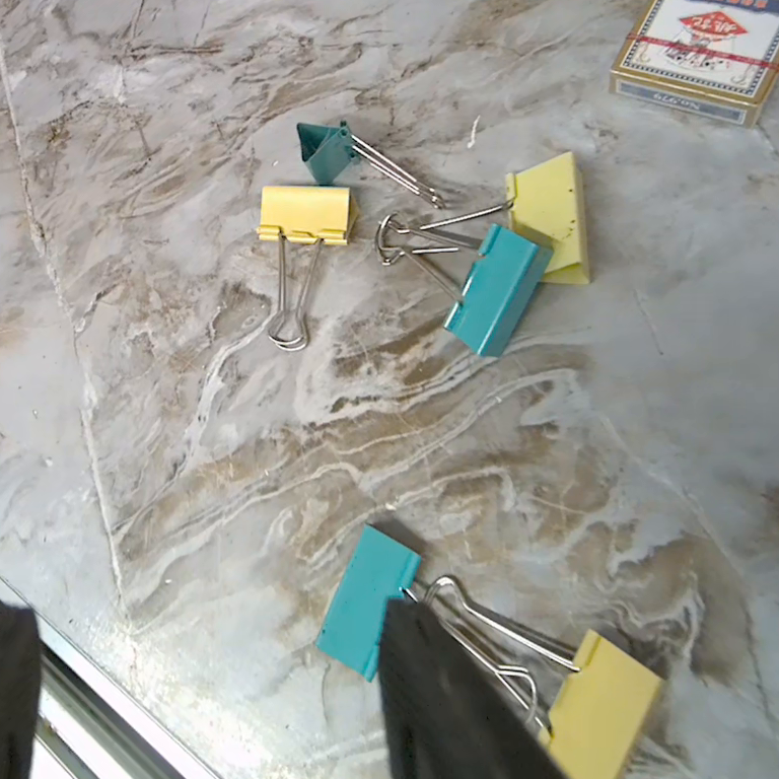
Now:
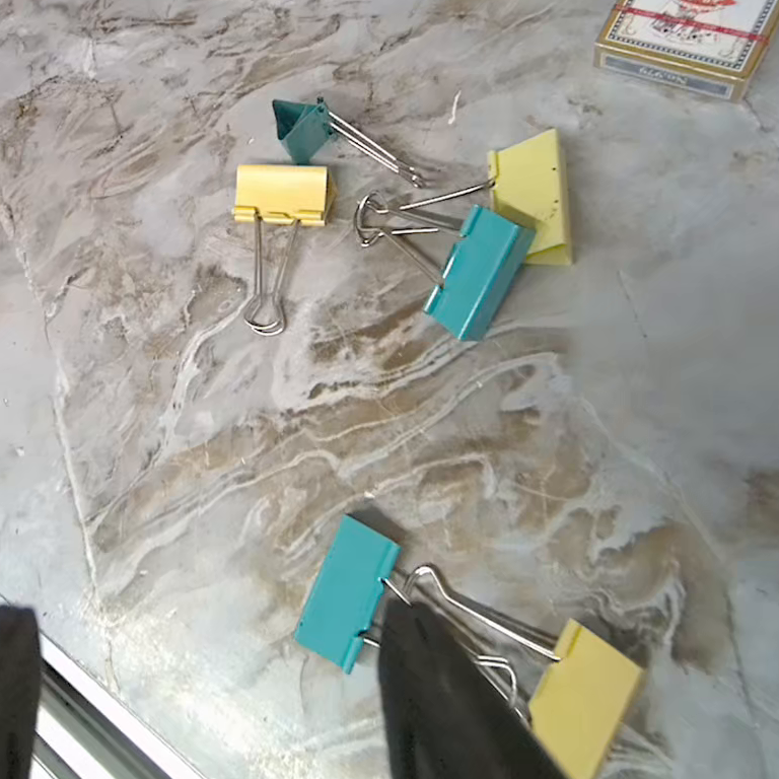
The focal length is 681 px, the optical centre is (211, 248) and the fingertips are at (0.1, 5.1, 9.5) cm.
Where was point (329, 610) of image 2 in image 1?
[351, 620]
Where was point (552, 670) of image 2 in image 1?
[571, 681]
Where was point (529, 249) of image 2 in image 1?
[547, 267]
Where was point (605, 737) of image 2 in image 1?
[624, 748]
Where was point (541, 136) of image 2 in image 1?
[558, 159]
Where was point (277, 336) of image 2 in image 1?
[300, 351]
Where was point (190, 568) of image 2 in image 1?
[213, 577]
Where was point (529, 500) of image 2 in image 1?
[549, 513]
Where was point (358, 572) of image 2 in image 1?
[379, 582]
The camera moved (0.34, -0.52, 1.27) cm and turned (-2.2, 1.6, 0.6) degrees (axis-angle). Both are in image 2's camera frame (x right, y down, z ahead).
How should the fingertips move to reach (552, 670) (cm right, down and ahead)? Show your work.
Same point in image 1: (571, 681)
Lens distortion: small
Without the rotation = (571, 681) rotated by (2.2, -1.6, -0.6) degrees = (543, 636)
Shift in y = 636 − 670 = -34 px
Pixels from centre = 636 − 248 = 388 px
Depth = (focal length × move down − pixels from centre × move ahead) ÷ shift = (681 × (-0.52) − 388 × 1.27) ÷ (-34) = (-354.12 − 492.76) ÷ (-34) = -846.88 ÷ (-34) = 24.9 cm
Right of the camera ≈ 12.5 cm
Down from the camera ≈ 14.4 cm
Offset = (right, down, depth) − fingertips = (12.5, 14.4, 24.9) − (0.1, 5.1, 9.5) = (12.4, 9.3, 15.4) cm
Is that point where the fingertips would close? no
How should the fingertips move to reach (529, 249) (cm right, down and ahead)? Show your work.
Same point in image 1: (547, 267)
Lens distortion: small
Without the rotation = (547, 267) rotated by (2.2, -1.6, -0.6) degrees = (524, 237)
Shift in y = 237 − 249 = -12 px
Pixels from centre = 237 − 248 = -11 px
Depth = (focal length × move down − pixels from centre × move ahead) ÷ shift = (681 × (-0.52) − (-11) × 1.27) ÷ (-12) = (-354.12 − (-13.97)) ÷ (-12) = -340.15 ÷ (-12) = 28.3 cm
Right of the camera = (x − centre x) × depth ÷ focal length = (529 − 211) × 28.3 ÷ 681 = 13.2 cm
Down from the camera = (y − centre y) × depth ÷ focal length = (249 − 248) × 28.3 ÷ 681 = 0.0 cm
Offset = (right, down, depth) − fingertips = (13.2, 0.0, 28.3) − (0.1, 5.1, 9.5) = (13.1, -5.1, 18.8) cm
Is that point where the fingertips would close? no
